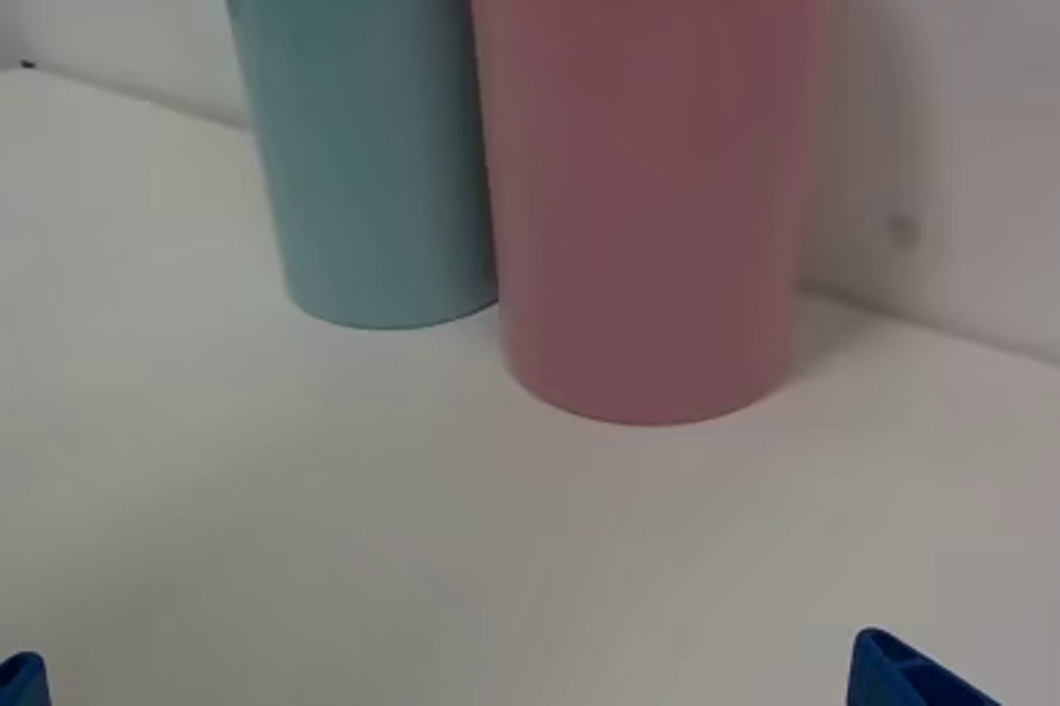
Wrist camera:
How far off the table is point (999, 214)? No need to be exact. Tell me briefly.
It's 69 millimeters up.

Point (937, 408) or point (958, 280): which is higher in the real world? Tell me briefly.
Point (958, 280) is higher.

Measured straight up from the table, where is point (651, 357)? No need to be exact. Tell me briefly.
Its height is 40 millimeters.

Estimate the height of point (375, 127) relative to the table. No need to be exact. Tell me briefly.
It's 123 millimeters up.

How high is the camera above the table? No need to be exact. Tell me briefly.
The camera is at 324 millimeters.

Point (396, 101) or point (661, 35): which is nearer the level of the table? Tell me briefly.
It's point (396, 101).

